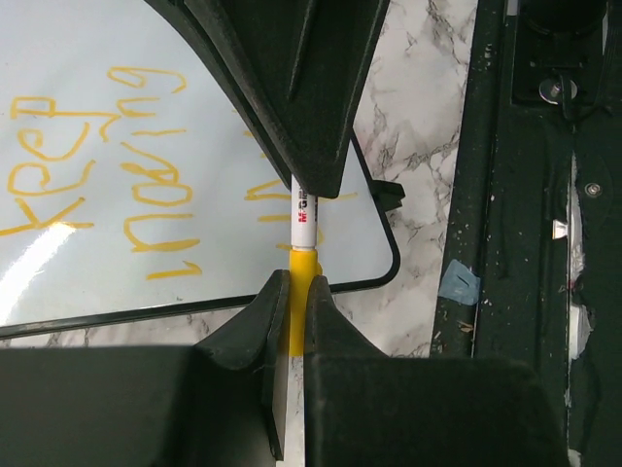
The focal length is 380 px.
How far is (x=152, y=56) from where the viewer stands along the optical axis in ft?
1.015

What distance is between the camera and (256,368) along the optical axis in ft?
0.213

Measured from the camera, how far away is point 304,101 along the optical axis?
0.125 m

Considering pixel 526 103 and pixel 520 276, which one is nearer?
pixel 520 276

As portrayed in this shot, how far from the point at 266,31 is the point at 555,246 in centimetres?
27.9

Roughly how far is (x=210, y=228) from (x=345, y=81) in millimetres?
149

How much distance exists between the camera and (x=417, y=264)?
31.0cm

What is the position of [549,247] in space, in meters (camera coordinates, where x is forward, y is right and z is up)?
(0.294, 0.184, -0.007)

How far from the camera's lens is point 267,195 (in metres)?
0.270

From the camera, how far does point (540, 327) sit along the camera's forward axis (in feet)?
0.902

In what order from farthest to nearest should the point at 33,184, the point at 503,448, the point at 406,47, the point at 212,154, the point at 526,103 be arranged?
the point at 406,47 → the point at 526,103 → the point at 212,154 → the point at 33,184 → the point at 503,448

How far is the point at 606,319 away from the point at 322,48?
10.93 inches

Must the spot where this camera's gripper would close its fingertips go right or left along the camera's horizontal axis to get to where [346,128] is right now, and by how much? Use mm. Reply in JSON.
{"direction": "right", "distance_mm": 18}

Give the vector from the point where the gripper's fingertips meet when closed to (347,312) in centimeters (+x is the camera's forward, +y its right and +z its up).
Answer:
(15.9, 3.4, -4.2)

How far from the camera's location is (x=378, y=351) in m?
0.080

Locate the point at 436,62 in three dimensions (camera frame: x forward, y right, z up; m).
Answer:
(0.378, 0.123, 0.175)

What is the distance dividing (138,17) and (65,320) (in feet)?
0.887

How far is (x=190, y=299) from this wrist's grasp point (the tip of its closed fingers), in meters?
0.097

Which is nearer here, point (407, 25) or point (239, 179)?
point (239, 179)

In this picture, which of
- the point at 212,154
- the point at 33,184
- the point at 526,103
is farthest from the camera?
the point at 526,103

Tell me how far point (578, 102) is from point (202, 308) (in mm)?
349

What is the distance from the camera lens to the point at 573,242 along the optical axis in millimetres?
290

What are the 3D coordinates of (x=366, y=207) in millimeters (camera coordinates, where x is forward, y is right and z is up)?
(288, 40, 23)

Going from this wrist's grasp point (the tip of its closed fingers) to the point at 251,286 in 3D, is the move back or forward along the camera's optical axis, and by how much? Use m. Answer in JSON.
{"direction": "forward", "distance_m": 0.084}

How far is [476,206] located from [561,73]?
14.3 centimetres

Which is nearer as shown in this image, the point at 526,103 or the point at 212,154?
the point at 212,154

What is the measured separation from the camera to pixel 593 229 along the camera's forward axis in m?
0.290
